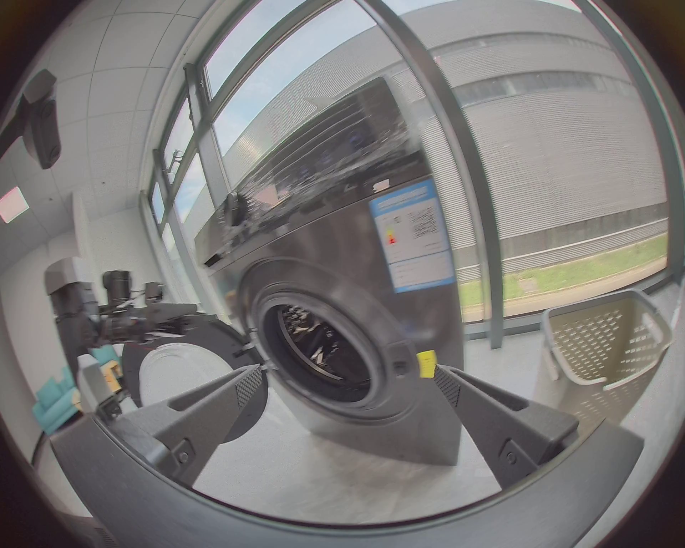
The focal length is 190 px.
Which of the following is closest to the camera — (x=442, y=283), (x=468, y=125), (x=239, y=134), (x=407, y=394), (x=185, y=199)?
(x=442, y=283)

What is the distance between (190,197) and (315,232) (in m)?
2.29

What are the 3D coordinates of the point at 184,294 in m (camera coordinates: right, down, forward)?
(-2.761, 0.385, 2.617)

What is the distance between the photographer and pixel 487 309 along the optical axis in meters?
0.64

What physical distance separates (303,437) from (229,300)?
2.083ft

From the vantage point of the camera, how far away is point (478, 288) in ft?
2.22

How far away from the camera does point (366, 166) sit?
0.17 metres

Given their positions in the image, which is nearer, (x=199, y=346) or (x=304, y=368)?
(x=199, y=346)

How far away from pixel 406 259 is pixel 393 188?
7.6cm

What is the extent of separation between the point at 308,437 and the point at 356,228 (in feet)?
2.71

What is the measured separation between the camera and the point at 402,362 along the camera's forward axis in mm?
259

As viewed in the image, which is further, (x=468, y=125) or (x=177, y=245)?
(x=177, y=245)

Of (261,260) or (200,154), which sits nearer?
(261,260)

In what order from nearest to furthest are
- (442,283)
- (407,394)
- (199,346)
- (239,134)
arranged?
(442,283)
(407,394)
(199,346)
(239,134)

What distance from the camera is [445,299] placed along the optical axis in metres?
0.19

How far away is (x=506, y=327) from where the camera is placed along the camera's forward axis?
25.87 inches

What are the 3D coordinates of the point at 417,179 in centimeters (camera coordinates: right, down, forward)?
(7.1, -9.0, 16.1)

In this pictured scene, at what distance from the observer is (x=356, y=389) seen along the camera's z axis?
39.7 centimetres

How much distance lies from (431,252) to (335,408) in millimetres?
451

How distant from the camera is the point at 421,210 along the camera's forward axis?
0.17 metres

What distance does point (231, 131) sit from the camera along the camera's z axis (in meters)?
1.06

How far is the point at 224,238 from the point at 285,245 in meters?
0.17

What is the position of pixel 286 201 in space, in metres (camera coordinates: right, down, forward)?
(-0.074, -0.093, 0.227)
